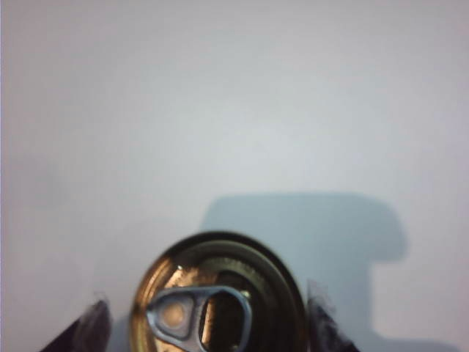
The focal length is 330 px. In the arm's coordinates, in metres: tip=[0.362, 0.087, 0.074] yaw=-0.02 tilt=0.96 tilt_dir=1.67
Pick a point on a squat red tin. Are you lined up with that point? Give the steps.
Squat red tin: at (218, 296)
Spot straight below the gripper: (213, 305)
Error right in the picture ~ 0.002 m
Error up in the picture ~ 0.002 m
Picture right, in the arm's axes = (cos(yaw), sin(yaw)) = (cos(-0.02), sin(-0.02)) = (1.000, -0.020)
Picture up, in the arm's axes = (-sin(yaw), cos(yaw)) = (0.020, 1.000)
Move = error right * picture right + error up * picture up = 0.002 * (1.000, -0.020) + 0.002 * (0.020, 1.000) = (0.002, 0.002) m
New position = tip + move = (0.362, 0.087) + (0.002, 0.002) = (0.364, 0.089) m
Distance to move = sqrt(0.002**2 + 0.002**2) = 0.003 m
Lined up (within 0.02 m)? 0.003 < 0.02, so yes
